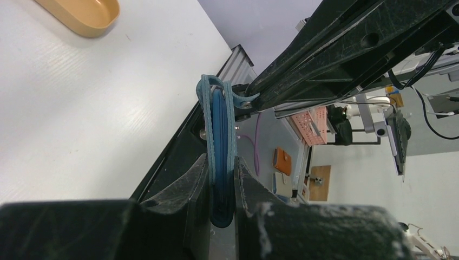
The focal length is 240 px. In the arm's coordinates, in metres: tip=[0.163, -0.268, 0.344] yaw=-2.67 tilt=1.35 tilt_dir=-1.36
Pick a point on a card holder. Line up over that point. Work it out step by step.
Card holder: pixel (219, 124)
Spot straight below the gripper: (67, 190)
Offset right in the picture ≈ -0.028 m (measured parallel to the ground, though from here the point appears right of the landing spot)
Offset up in the picture ≈ 0.009 m
Picture right, in the arm's axes = (cos(yaw), sin(yaw)) = (cos(-2.67), sin(-2.67)) = (-0.891, -0.454)
Picture up, in the arm's axes = (-sin(yaw), cos(yaw)) = (0.454, -0.891)
Move = offset right · picture right + offset up · picture up = -0.028 · (-0.891, -0.454) + 0.009 · (0.454, -0.891) = (0.029, 0.005) m
New position = tip + move = (0.163, -0.268) + (0.029, 0.005) = (0.192, -0.263) m
Length of the move = √(0.029² + 0.005²) = 0.029 m
Already lined up (within 0.02 m)? 0.029 ≥ 0.02, so no
